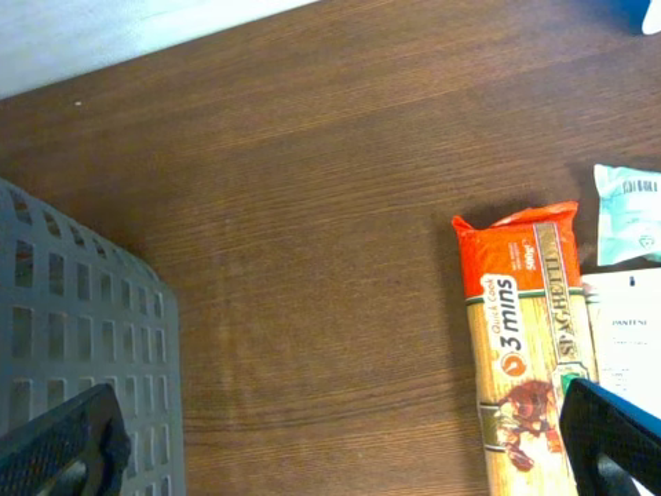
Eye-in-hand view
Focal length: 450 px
What distance separates the point at (21, 390) from the camera?
Answer:
8.5 in
Need the closer of the point at (540, 416) and the point at (210, 361) to the camera.
Answer:
the point at (540, 416)
Estimate depth: the point at (44, 211).
Answer:
10.2 in
If I'm looking through this camera, how far away is the point at (566, 252)?
Answer:
12.7 in
Quick one: depth of the point at (612, 24)?
Answer:
15.5 in
does the point at (529, 302) exceed 20 in in distance from the camera
(yes/no)
Answer:
no
Please give distance of the point at (529, 302) from the point at (44, 211).
Answer:
12.5 in
